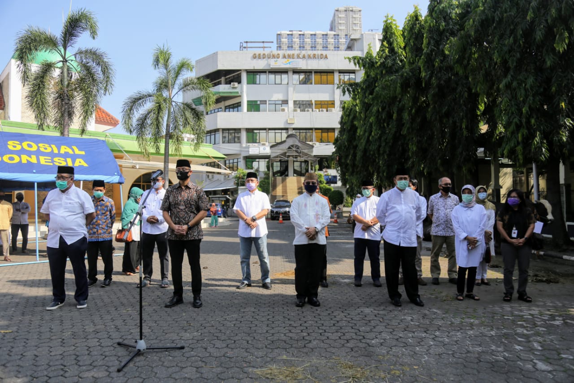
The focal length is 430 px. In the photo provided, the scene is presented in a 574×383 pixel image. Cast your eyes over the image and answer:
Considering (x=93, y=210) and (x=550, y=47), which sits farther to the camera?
(x=550, y=47)

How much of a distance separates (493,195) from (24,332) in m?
17.0

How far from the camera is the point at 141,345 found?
4.24m

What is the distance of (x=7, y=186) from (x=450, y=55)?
14380 millimetres

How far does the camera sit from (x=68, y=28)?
18578mm

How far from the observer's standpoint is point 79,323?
17.7ft

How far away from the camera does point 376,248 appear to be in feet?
25.1

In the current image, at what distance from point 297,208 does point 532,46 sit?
7604 millimetres

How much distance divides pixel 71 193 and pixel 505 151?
372 inches

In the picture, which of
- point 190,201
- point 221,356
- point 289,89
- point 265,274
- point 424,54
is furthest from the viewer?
point 289,89

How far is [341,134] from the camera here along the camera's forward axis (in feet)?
88.5

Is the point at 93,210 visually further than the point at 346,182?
No

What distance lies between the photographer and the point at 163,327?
516cm

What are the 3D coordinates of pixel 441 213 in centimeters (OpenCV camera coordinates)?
(282, 41, 790)

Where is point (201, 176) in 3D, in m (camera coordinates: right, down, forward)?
(-11.92, -2.12, 59.78)

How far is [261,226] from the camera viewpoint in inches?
290

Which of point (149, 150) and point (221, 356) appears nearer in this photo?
point (221, 356)

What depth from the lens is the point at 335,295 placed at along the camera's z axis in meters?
6.90

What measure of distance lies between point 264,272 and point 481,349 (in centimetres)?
393

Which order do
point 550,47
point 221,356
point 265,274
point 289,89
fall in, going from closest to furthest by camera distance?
point 221,356, point 265,274, point 550,47, point 289,89

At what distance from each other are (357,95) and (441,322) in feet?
54.4

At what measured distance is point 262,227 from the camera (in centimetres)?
738

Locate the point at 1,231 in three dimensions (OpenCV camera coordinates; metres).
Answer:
(-7.62, 1.06, 11.49)
